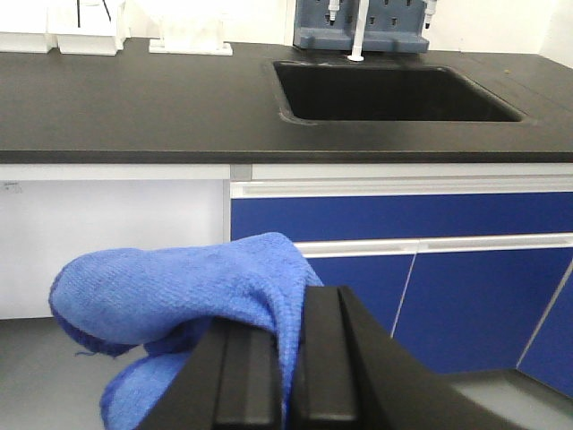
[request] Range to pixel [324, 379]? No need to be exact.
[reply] 8cm
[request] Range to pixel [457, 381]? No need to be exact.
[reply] 130cm
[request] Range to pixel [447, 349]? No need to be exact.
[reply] 115cm
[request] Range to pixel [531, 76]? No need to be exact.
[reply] 126cm
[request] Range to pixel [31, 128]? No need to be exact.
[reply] 75cm
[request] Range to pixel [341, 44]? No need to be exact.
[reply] 130cm
